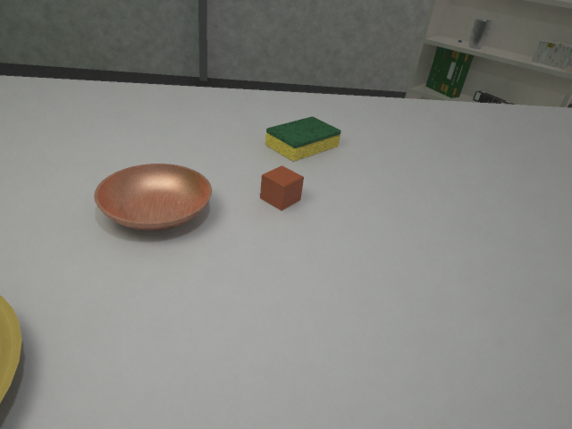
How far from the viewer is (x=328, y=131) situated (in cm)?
57.3

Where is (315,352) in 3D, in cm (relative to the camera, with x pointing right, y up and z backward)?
(2.1, -10.2, -30.0)

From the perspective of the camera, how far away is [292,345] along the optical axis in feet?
0.996

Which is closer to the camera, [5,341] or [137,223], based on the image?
[5,341]

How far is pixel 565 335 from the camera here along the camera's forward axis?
34.0 centimetres

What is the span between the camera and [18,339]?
260 mm

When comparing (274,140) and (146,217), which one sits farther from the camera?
(274,140)

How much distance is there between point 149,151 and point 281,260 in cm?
25.8

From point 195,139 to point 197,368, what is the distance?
1.188 ft

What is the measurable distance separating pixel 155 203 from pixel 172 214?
27 millimetres

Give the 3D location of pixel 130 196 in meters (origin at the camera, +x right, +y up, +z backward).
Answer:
(-0.164, 0.019, -0.428)

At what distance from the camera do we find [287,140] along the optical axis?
1.760ft

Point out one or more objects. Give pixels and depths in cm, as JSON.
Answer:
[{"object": "cube", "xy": [281, 188], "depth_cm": 43.0}, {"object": "bowl", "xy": [153, 196], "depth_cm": 43.7}]

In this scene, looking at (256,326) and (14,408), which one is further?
(256,326)

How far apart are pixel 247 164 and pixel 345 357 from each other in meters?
0.299

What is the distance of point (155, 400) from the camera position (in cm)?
25.8

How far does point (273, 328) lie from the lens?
315 mm

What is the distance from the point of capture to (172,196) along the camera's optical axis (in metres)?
0.441
